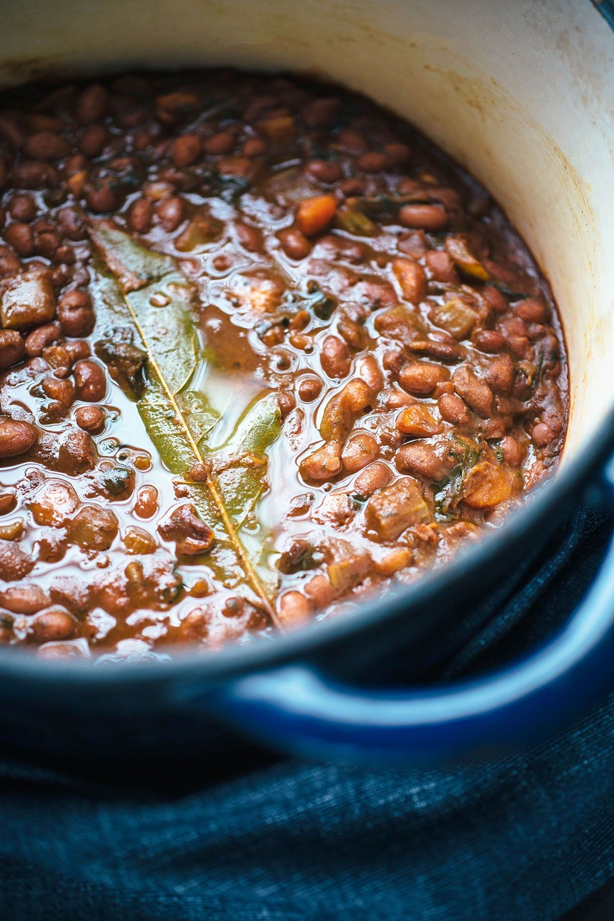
- Is the width of the green herb leaf at (173,398) above 3 in?
(A) No
(B) Yes
- A
